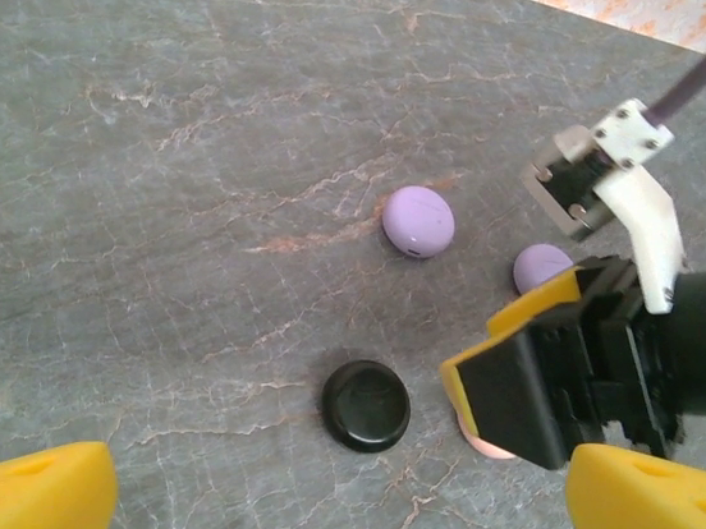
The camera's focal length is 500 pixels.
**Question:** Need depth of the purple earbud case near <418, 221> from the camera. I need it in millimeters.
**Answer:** Approximately 324 millimeters.

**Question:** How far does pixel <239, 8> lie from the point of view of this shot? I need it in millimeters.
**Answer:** Around 372 millimeters.

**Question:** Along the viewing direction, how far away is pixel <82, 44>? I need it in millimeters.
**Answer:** I'd say 307 millimeters.

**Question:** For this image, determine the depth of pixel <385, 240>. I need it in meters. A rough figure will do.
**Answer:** About 0.33 meters from the camera.

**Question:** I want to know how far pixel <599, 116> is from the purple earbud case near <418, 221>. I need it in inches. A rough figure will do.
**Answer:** Close to 11 inches.

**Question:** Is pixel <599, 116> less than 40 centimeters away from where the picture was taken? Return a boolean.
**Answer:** False

